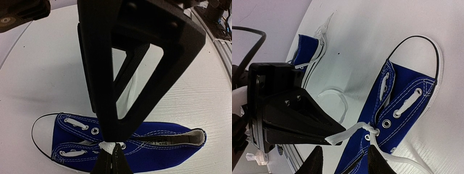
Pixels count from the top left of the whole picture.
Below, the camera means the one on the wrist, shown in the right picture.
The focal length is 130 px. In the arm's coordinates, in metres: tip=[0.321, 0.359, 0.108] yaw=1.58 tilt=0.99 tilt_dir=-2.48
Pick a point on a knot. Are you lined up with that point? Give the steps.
Knot: at (369, 127)
Where the gripper would land if lowered straight down: (377, 140)
Offset right in the picture ~ -0.010 m
Offset up in the picture ~ 0.015 m
Picture right, in the arm's axes = (cos(yaw), sin(yaw)) = (cos(1.58), sin(1.58)) = (-0.009, 1.000)
Picture up, in the arm's axes = (-sin(yaw), cos(yaw)) = (-1.000, -0.009)
Move = offset right * picture right + offset up * picture up = -0.010 * (-0.009, 1.000) + 0.015 * (-1.000, -0.009) = (-0.015, -0.010) m
New position = tip + move = (0.321, 0.359) + (-0.015, -0.010) = (0.306, 0.349) m
Length of the move = sqrt((-0.015)**2 + (-0.010)**2) = 0.018 m
Lined up (within 0.02 m)? 0.018 < 0.02, so yes
